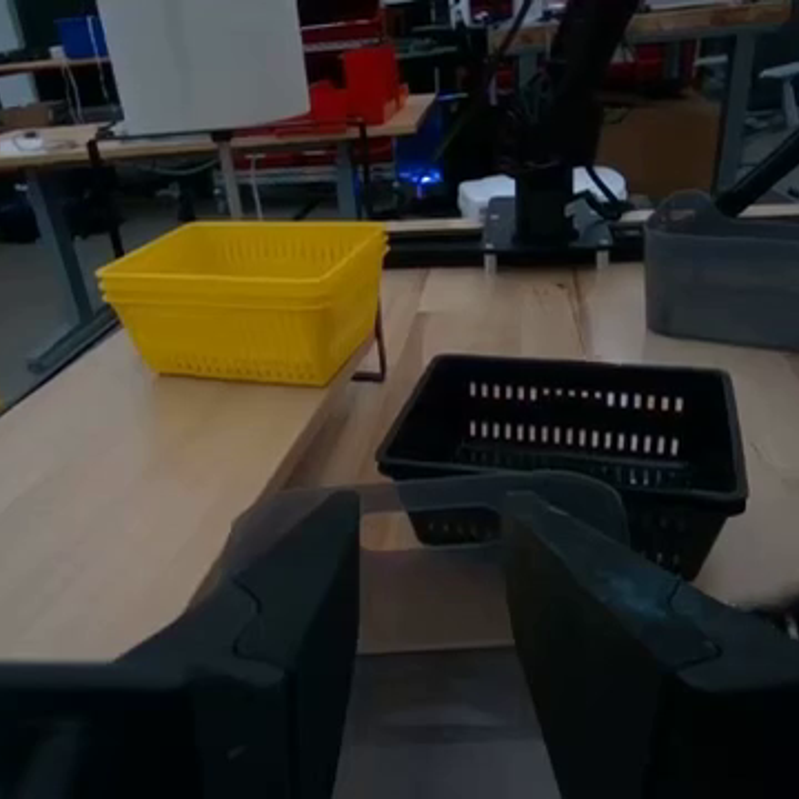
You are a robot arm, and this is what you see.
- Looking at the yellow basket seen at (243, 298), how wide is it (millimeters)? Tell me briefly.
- Roughly 167mm.
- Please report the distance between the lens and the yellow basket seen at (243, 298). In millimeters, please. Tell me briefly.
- Approximately 409mm.
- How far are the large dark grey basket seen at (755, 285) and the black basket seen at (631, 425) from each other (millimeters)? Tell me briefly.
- Somewhere around 194mm.
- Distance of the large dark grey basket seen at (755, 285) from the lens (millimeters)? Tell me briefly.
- Looks like 505mm.
